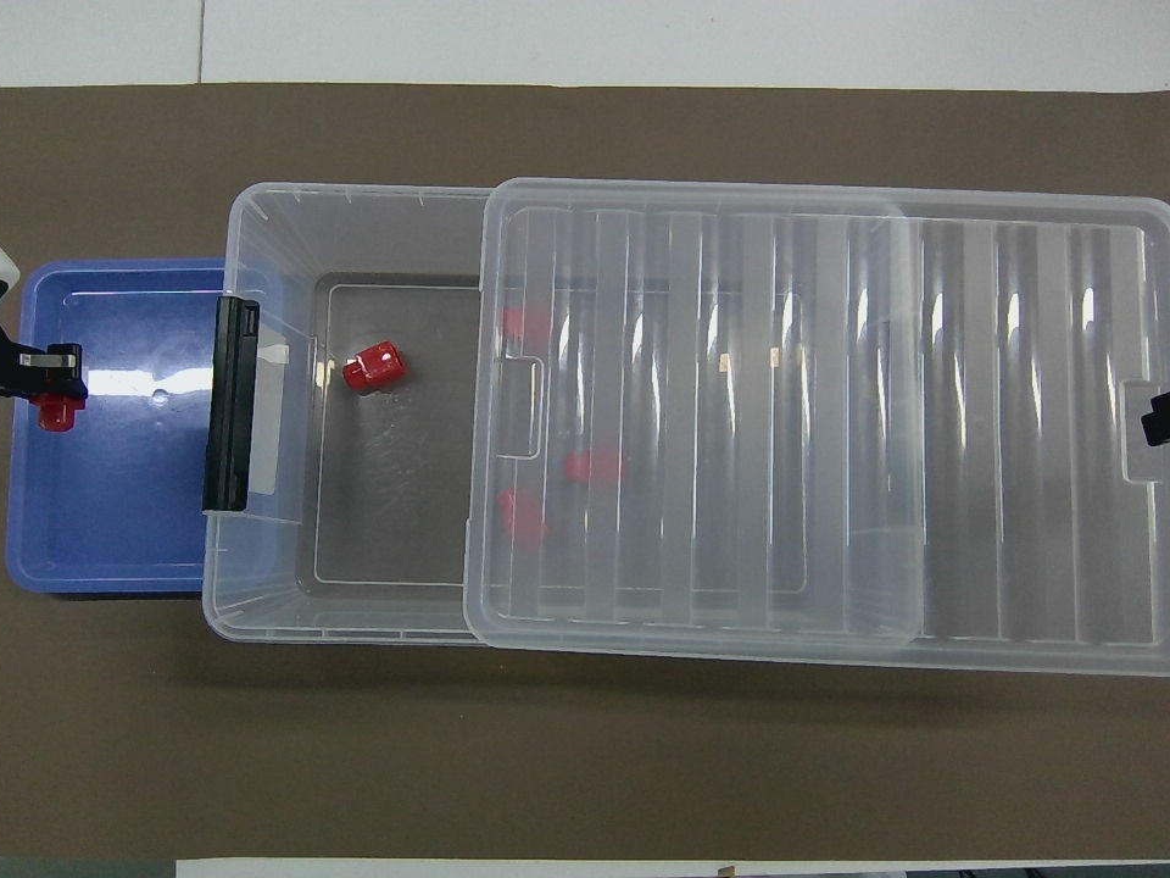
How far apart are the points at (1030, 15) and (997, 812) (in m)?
0.840
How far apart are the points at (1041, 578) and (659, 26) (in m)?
0.670
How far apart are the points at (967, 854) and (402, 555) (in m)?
0.625
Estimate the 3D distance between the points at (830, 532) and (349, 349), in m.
0.505
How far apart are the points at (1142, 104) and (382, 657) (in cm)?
98.7
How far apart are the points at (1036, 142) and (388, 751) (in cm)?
92.3
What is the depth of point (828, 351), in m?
0.691
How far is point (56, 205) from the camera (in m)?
0.887
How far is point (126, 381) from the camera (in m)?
0.855
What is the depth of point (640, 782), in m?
0.819
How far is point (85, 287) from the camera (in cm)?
86.2
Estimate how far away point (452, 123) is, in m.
0.893
